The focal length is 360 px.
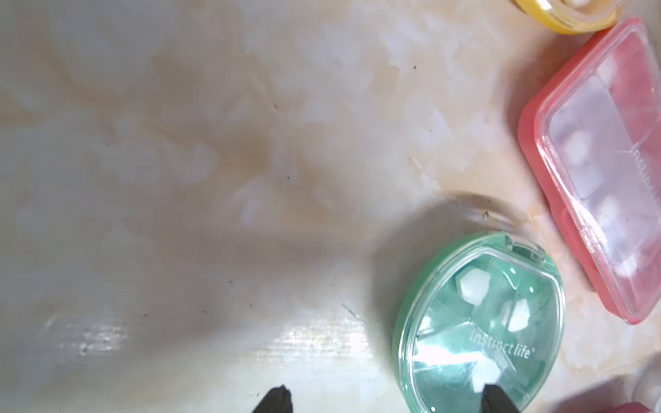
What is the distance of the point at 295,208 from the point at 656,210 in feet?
0.508

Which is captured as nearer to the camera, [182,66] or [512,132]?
[182,66]

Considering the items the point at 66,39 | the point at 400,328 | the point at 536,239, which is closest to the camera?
the point at 66,39

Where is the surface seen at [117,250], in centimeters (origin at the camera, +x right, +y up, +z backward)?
(-5.7, -1.1, -10.7)

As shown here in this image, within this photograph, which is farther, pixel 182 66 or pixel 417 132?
pixel 417 132

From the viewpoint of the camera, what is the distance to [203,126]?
10.8 cm

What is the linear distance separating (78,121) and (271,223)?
5.4 centimetres

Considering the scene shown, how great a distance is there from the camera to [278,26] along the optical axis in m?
0.108

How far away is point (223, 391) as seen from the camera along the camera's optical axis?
12.1cm

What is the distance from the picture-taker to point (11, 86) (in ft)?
0.316

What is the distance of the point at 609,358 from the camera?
0.565 feet

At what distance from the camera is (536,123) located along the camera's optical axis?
0.398 ft

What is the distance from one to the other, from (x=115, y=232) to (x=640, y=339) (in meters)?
0.247

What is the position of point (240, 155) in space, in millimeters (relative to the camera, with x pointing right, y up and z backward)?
(-25, 14, -111)

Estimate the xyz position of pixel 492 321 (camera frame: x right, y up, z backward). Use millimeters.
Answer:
(65, -42, -135)

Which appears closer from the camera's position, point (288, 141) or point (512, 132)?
point (288, 141)

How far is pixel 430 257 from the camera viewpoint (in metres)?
0.135

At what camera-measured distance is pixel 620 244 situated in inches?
5.46

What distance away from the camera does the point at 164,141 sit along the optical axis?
106 mm

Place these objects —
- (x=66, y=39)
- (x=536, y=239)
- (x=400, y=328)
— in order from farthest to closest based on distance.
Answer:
(x=536, y=239)
(x=400, y=328)
(x=66, y=39)

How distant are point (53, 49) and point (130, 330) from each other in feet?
0.232

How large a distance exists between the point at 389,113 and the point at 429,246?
0.049 metres

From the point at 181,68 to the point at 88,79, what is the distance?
2.1 centimetres
